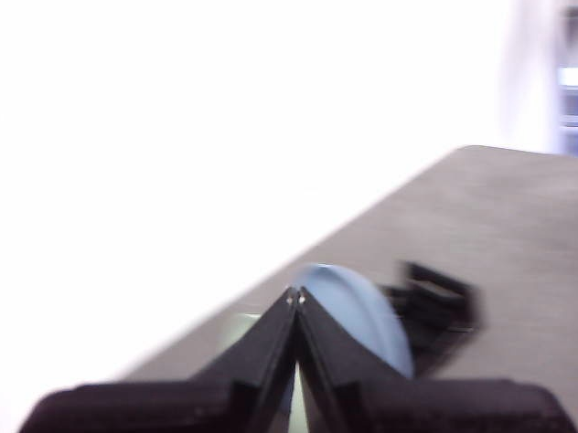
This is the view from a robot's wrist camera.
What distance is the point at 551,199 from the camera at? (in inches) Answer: The point at 551,199 sits about 31.8 in away.
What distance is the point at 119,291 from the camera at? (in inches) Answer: The point at 119,291 sits about 28.1 in away.
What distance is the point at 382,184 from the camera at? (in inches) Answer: The point at 382,184 sits about 40.0 in away.
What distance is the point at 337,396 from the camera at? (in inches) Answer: The point at 337,396 sits about 2.8 in away.
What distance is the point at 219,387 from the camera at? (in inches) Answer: The point at 219,387 sits about 2.2 in away.
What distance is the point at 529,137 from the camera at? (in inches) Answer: The point at 529,137 sits about 52.9 in away.
